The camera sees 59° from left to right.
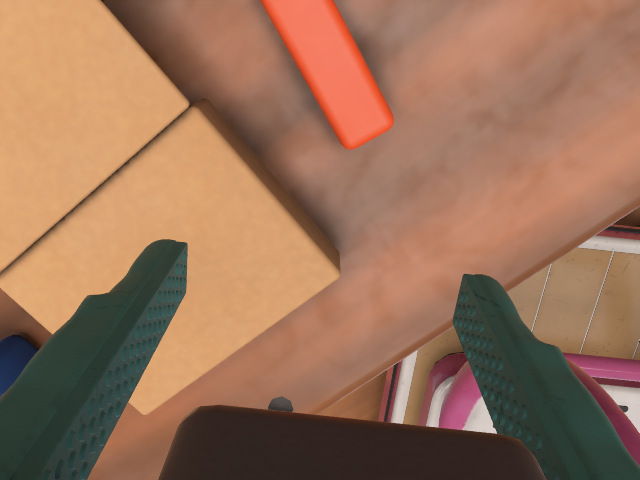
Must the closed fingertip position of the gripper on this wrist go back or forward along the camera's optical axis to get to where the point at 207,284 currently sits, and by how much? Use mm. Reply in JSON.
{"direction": "forward", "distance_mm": 91}

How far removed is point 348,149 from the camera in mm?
263

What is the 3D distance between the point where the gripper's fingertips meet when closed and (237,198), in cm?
8.9

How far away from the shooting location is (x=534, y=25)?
9.53 inches

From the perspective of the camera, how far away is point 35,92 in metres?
0.223

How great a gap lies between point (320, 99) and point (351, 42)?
2.6 cm

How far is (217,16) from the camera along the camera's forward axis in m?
0.242

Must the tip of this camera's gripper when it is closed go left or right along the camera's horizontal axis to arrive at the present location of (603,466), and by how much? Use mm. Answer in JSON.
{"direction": "right", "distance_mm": 46}

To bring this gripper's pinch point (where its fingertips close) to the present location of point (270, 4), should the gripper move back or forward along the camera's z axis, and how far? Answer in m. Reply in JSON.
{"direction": "forward", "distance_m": 0.056}

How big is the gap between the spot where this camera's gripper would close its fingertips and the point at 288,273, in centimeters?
9.0

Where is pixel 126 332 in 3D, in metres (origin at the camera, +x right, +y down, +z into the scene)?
(-0.040, 0.019, 0.116)

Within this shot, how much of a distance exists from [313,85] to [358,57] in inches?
0.86

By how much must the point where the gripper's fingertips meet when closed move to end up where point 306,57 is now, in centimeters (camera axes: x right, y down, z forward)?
(-0.6, -8.8, 6.3)

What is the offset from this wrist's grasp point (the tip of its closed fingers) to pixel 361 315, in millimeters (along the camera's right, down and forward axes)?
(21, 27, 128)

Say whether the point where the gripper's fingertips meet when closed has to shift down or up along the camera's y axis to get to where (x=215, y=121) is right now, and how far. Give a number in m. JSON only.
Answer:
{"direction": "up", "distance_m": 0.063}

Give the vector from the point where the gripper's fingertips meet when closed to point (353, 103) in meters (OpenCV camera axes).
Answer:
(0.013, -0.071, 0.069)

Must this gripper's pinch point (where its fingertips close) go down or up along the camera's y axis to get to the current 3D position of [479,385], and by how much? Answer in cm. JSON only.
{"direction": "down", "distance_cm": 2.4}

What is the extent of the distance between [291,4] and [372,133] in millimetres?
62

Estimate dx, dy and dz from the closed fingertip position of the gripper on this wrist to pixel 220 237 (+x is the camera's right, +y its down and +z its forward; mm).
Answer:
(-45, -14, 82)

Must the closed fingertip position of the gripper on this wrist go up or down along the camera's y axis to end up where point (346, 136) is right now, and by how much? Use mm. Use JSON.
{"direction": "up", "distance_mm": 58}
